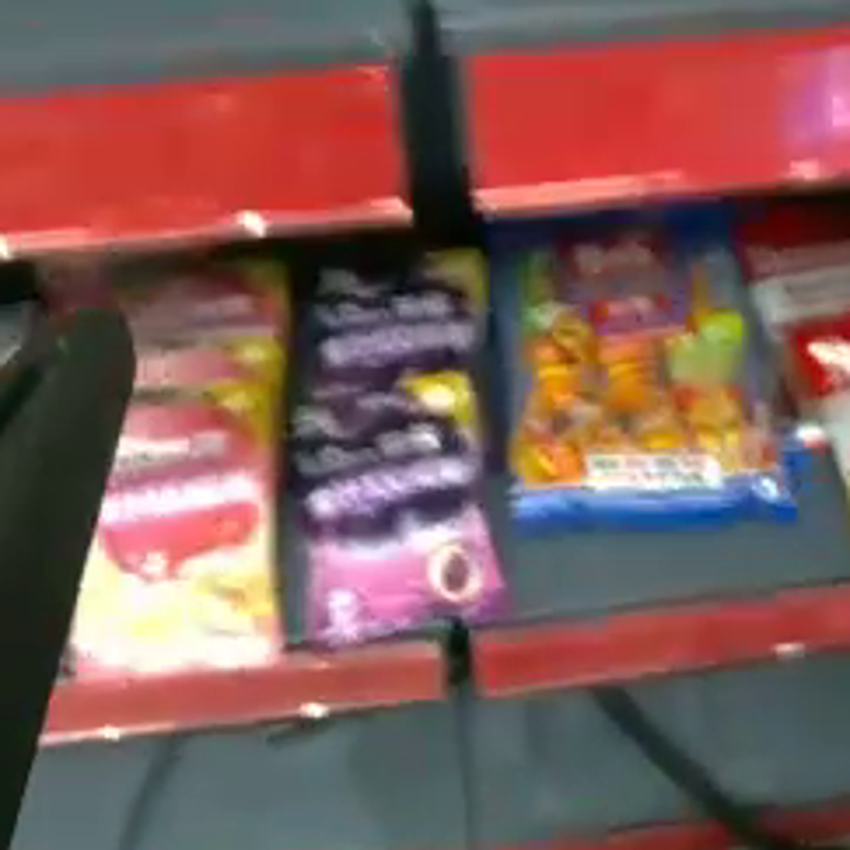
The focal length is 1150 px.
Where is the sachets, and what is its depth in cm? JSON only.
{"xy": [393, 449], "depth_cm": 65.8}
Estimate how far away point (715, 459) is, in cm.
64.1
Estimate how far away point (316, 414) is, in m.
0.67
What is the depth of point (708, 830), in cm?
95.7
